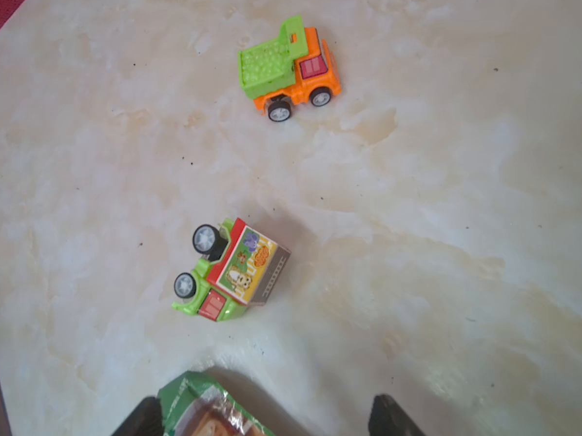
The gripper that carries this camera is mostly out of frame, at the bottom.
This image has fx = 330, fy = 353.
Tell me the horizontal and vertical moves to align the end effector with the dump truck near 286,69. 1.3 cm right, 7.9 cm up
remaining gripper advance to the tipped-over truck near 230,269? ~6.0 cm
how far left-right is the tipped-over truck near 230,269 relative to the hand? 1.3 cm left
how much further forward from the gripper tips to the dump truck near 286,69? ~11.3 cm
